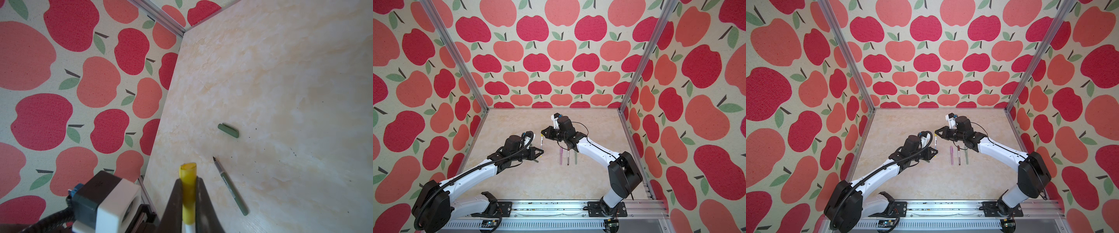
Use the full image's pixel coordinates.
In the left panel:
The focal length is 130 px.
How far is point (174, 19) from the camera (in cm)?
63.2
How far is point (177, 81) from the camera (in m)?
0.580
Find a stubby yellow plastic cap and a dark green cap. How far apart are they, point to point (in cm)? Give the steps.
Stubby yellow plastic cap: pixel (188, 193), depth ≈ 8.7 cm
Dark green cap: pixel (227, 130), depth ≈ 31.0 cm
Offset in the image plane ≈ 9.4 cm
Depth offset = 31.0 - 8.7 = 22.3 cm
Total distance = √(offset in the image plane² + depth offset²) = √(9.4² + 22.3²) = 24.2 cm
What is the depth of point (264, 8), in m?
0.320
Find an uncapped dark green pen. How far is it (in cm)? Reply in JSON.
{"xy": [232, 187], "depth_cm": 27.5}
